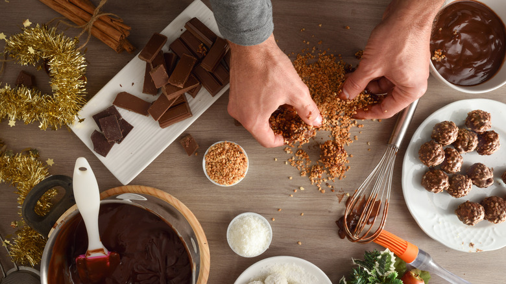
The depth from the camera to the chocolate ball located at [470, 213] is 55.4 cm.
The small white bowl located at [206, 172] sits 56.8 cm from the camera.
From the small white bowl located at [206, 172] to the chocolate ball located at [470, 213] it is 37.9 cm.
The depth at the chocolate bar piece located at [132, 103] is 55.5 cm.
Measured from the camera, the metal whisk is 58.2 cm away.
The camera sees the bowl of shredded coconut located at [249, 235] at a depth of 54.9 cm.
